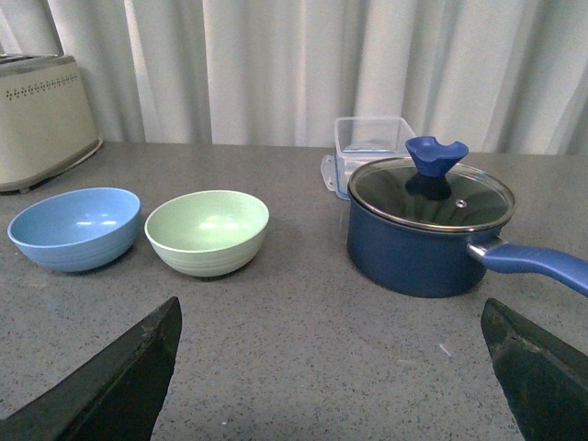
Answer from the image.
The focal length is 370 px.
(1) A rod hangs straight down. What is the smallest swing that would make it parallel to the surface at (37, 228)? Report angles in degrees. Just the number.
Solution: 30
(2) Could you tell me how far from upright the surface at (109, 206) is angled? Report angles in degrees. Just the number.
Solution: 25
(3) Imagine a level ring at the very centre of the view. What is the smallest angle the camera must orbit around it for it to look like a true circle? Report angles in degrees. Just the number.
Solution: 60
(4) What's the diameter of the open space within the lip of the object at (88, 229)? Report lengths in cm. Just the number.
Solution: 13.0
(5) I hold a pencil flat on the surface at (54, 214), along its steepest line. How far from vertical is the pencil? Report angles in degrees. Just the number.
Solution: 28
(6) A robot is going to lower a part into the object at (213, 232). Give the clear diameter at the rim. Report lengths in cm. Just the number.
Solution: 12.8
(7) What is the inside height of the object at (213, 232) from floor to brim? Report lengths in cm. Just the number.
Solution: 5.1
